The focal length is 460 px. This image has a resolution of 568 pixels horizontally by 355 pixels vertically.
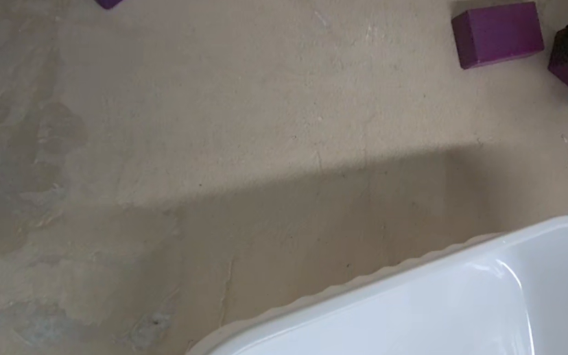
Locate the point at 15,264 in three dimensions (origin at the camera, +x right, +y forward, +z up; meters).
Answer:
(-0.098, 0.193, -0.032)

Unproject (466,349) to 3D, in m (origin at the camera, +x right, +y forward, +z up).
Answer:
(0.107, 0.250, -0.095)

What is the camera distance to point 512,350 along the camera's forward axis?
26.1cm

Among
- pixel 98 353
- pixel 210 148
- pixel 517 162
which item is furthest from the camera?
pixel 517 162

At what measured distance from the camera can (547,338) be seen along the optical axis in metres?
0.258

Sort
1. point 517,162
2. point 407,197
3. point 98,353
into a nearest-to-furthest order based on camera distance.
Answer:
1. point 98,353
2. point 407,197
3. point 517,162

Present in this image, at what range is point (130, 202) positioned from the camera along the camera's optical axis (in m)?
0.207

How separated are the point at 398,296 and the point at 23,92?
18.6cm

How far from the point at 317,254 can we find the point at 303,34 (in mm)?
103

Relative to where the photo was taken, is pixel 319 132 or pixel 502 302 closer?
pixel 319 132

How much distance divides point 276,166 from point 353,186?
0.042 meters

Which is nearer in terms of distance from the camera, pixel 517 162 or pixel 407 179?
pixel 407 179

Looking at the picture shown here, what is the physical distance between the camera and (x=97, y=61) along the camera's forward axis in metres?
0.209

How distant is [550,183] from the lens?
0.939ft

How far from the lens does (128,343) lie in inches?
7.89

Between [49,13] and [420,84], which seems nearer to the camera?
[49,13]

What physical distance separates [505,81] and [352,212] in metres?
0.136

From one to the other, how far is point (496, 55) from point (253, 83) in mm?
144

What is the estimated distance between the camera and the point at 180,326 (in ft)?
0.679

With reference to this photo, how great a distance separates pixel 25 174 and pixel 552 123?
296mm

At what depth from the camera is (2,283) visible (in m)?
0.190

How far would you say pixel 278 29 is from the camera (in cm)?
23.5

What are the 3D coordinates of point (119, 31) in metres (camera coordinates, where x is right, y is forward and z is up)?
(-0.065, 0.213, 0.055)
